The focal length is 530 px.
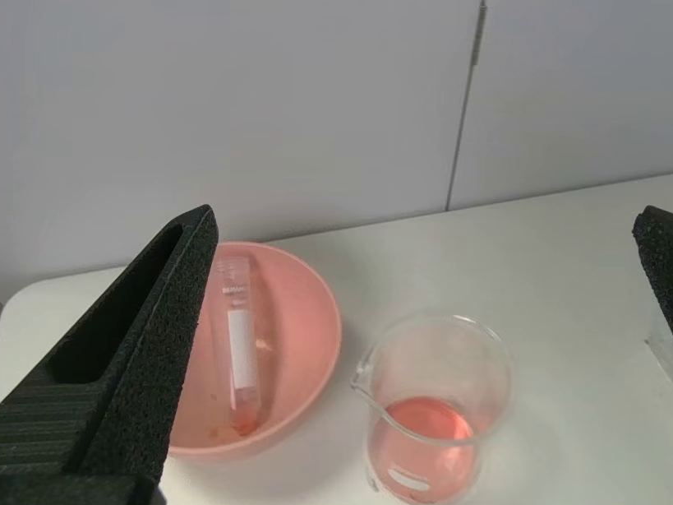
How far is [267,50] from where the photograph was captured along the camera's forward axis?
0.35 m

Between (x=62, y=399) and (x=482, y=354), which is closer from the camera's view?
(x=62, y=399)

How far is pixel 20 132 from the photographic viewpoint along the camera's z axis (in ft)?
1.17

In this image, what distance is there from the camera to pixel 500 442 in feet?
1.18

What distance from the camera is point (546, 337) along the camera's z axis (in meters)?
0.41

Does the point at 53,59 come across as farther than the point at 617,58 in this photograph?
No

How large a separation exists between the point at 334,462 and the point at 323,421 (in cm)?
3.0

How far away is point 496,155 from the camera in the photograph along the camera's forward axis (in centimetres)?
46.6

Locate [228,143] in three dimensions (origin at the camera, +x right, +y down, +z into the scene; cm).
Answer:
(-7.9, -8.0, 39.6)

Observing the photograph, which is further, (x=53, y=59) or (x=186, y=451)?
(x=53, y=59)

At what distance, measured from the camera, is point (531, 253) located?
46.9cm

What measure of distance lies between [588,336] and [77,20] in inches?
16.36

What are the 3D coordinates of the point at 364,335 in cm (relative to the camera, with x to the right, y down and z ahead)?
(2.3, 6.5, 41.9)

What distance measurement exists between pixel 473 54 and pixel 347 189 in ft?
0.49

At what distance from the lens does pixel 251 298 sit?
39.6cm

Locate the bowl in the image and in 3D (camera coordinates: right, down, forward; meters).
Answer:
(306, 342), at (-0.020, 0.062, 0.374)

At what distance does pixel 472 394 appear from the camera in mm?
342

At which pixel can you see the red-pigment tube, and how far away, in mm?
(239,349), 358 mm

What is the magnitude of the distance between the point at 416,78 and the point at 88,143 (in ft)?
0.77
